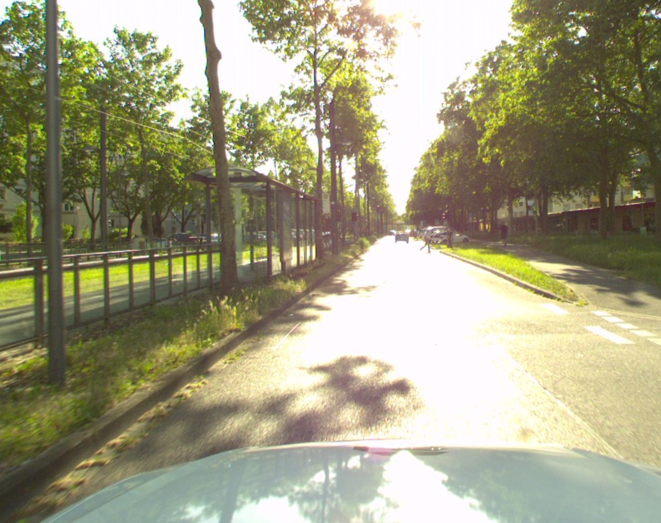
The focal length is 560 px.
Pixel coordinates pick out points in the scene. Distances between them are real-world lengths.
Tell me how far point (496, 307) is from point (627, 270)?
22.6 ft

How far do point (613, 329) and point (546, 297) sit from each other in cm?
402

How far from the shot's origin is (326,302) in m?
12.1

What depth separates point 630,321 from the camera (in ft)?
29.0

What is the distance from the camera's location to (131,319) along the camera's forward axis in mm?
8294

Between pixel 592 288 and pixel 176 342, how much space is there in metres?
9.43

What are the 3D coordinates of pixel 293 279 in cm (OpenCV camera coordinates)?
(-82, 42, 1411)

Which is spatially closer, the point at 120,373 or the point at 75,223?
the point at 120,373

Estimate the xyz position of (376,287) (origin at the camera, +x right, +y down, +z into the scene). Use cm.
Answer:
(131, 67, 1503)

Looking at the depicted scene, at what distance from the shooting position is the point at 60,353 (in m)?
6.21

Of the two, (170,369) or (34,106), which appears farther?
(34,106)

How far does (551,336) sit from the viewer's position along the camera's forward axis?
302 inches

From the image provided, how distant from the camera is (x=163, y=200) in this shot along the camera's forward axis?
6843 cm

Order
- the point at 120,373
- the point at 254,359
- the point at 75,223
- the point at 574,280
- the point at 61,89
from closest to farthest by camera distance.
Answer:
1. the point at 61,89
2. the point at 120,373
3. the point at 254,359
4. the point at 574,280
5. the point at 75,223

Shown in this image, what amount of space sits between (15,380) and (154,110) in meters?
33.4

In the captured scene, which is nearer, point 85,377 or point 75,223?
point 85,377

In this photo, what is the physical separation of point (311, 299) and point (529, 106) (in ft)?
51.5

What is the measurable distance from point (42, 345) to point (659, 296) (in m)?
10.7

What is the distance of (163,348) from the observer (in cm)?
663

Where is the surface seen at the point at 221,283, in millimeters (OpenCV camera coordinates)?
(-2282, 440, 12627)

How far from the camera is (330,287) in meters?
15.3

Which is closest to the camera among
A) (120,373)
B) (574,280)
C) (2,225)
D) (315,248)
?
(120,373)

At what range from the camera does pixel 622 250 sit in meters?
20.6
